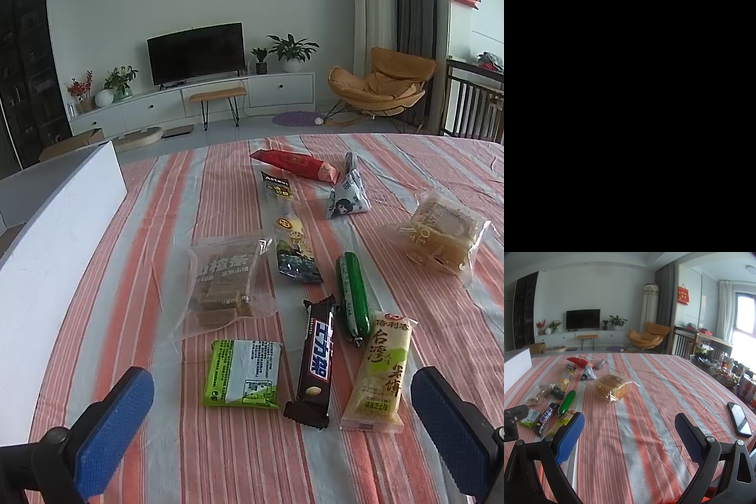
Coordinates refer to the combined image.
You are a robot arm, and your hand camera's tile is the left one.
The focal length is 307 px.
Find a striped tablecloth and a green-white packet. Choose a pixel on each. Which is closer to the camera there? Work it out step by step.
Striped tablecloth: pixel (276, 485), depth ≈ 15.9 cm
Green-white packet: pixel (242, 373), depth ≈ 20.6 cm
Compare the depths: 15.9 < 20.6
Answer: striped tablecloth
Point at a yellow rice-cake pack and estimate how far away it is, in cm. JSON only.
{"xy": [379, 374], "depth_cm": 19.5}
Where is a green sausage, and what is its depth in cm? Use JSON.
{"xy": [351, 293], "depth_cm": 24.2}
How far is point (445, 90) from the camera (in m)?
1.813
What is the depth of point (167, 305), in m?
0.269
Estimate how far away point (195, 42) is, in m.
2.008
